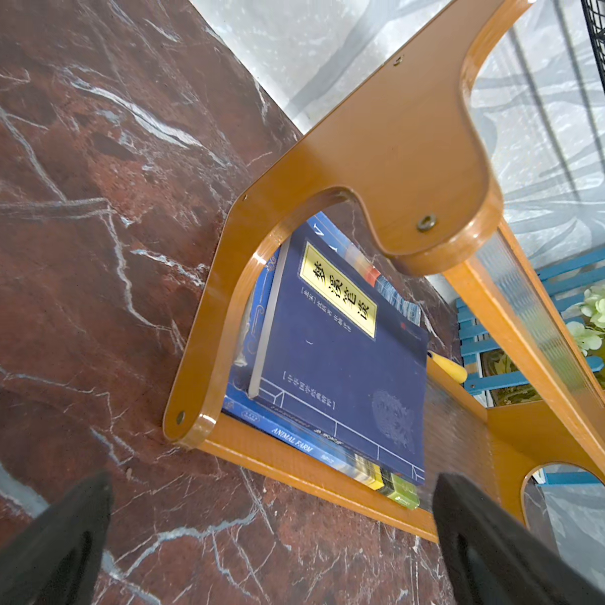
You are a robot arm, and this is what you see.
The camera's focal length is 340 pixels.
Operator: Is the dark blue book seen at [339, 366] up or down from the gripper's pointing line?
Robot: down
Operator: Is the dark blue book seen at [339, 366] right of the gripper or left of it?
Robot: right
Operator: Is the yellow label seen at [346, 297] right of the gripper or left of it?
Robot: right
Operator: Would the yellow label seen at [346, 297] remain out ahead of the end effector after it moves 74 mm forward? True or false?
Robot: true
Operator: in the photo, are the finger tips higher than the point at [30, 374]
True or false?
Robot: false
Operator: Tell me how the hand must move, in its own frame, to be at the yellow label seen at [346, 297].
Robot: 59 mm to the right; 31 mm down; 178 mm forward
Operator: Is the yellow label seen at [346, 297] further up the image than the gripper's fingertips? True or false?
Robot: true
